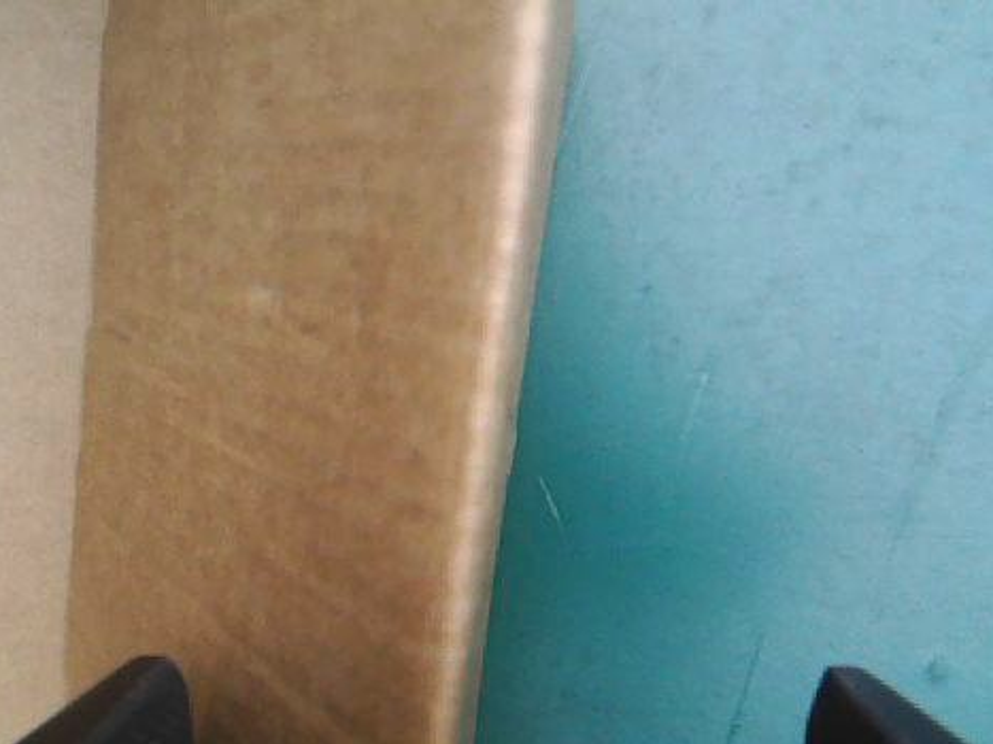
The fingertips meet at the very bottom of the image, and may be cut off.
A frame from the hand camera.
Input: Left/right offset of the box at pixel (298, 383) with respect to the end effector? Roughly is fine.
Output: Left by 0.02 m
